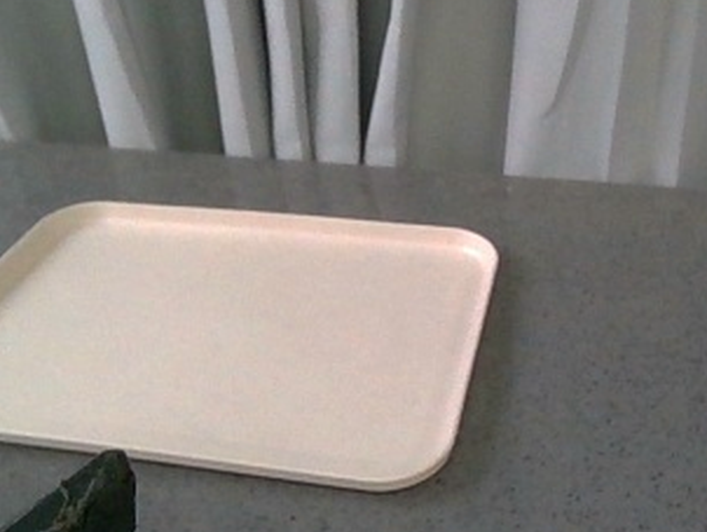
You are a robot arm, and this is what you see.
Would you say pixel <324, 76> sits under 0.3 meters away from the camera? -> no
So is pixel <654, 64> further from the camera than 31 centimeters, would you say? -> yes
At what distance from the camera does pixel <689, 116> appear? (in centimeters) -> 62.2 centimeters
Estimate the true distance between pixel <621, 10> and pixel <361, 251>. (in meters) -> 0.225 meters
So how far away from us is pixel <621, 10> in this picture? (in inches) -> 22.7 inches
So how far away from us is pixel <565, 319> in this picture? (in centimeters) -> 52.6 centimeters
